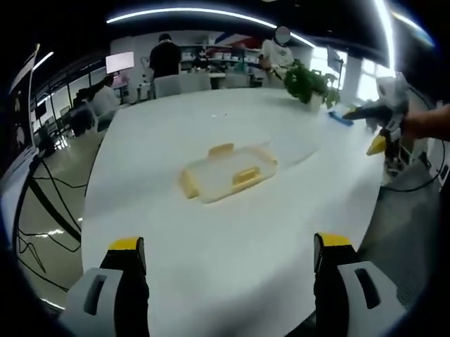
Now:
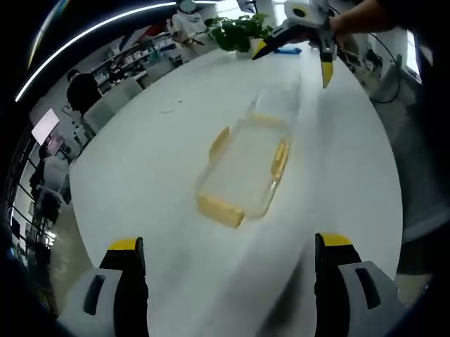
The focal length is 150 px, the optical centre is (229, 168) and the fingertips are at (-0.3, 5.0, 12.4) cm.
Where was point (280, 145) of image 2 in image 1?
[251, 169]
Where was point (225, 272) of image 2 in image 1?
[164, 220]
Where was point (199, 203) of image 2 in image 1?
[181, 176]
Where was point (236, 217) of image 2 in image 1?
[191, 191]
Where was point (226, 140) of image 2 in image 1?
[227, 152]
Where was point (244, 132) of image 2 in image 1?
[243, 155]
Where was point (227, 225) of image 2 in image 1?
[185, 195]
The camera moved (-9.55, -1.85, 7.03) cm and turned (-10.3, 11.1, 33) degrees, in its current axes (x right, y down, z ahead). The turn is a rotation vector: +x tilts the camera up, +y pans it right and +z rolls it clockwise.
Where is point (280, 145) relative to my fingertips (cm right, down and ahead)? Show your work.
Match in image 1: (251, 169)
Lens distortion: small
With the camera's turn undone = (251, 169) rotated by (10.3, -11.1, -33) degrees = (213, 139)
Parallax in x = 213 - 280 = -67 px
Pixels from centre = 213 - 229 = -16 px
Depth = (focal length · move right - pixels from centre · move ahead) / parallax = (150 · (-9.55) - (-16) · 7.03) / (-67) = (-1432.5 - (-112.48)) / (-67) = -1320.02 / (-67) = 19.7 cm
Right of the camera ≈ 7.1 cm
Down from the camera ≈ -3.1 cm
Offset = (right, down, depth) - fingertips = (7.1, -3.1, 19.7) - (-0.3, 5.0, 12.4) = (7.4, -8.1, 7.3) cm
Would the fingertips close on that exact spot? no
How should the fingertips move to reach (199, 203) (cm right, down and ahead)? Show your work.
Match in image 1: (181, 176)
Lens distortion: small
With the camera's turn undone = (181, 176) rotated by (10.3, -11.1, -33) degrees = (154, 185)
Parallax in x = 154 - 199 = -45 px
Pixels from centre = 154 - 229 = -75 px
Depth = (focal length · move right - pixels from centre · move ahead) / parallax = (150 · (-9.55) - (-75) · 7.03) / (-45) = (-1432.5 - (-527.25)) / (-45) = -905.25 / (-45) = 20.1 cm
Right of the camera ≈ -4.2 cm
Down from the camera ≈ 4.9 cm
Offset = (right, down, depth) - fingertips = (-4.2, 4.9, 20.1) - (-0.3, 5.0, 12.4) = (-3.9, -0.1, 7.7) cm
Would the fingertips close on that exact spot? no
